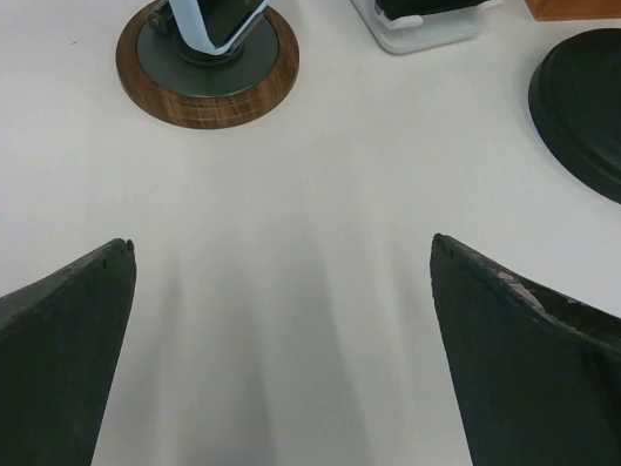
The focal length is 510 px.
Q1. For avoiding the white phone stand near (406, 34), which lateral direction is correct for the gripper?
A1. left

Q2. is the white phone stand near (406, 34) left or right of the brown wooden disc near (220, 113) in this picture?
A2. right

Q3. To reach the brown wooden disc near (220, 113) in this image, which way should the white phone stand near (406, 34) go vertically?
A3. down

